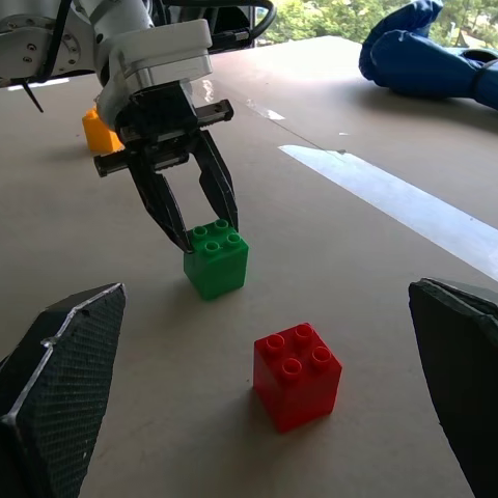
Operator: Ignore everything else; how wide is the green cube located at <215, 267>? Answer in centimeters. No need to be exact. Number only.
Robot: 5
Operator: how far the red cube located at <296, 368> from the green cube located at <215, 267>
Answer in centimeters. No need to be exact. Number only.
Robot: 9
